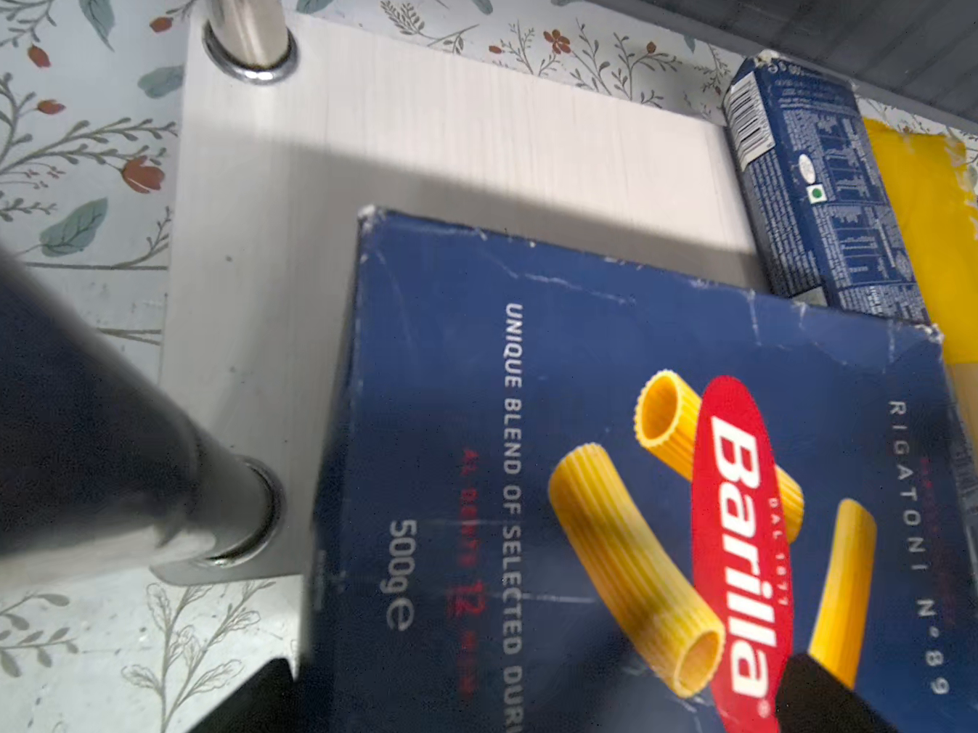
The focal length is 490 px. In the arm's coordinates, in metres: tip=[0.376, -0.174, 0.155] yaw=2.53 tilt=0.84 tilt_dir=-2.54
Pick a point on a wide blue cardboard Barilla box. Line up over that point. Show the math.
Wide blue cardboard Barilla box: pixel (636, 496)
Going straight down, the gripper lands at: (537, 679)
Gap right in the picture ≈ 0.022 m
Gap up in the picture ≈ 0.034 m
Picture right, in the arm's axes = (cos(yaw), sin(yaw)) = (cos(2.53), sin(2.53)) = (-0.819, 0.574)
Picture up, in the arm's axes = (-sin(yaw), cos(yaw)) = (-0.574, -0.819)
Move = gap right × picture right + gap up × picture up = 0.022 × (-0.819, 0.574) + 0.034 × (-0.574, -0.819) = (-0.038, -0.015) m
Goal = tip + move = (0.376, -0.174) + (-0.038, -0.015) = (0.338, -0.189) m
Length of the move = √((-0.038)² + (-0.015)²) = 0.041 m
Lined up to begin with (within 0.02 m)? 0.041 ≥ 0.02, so no
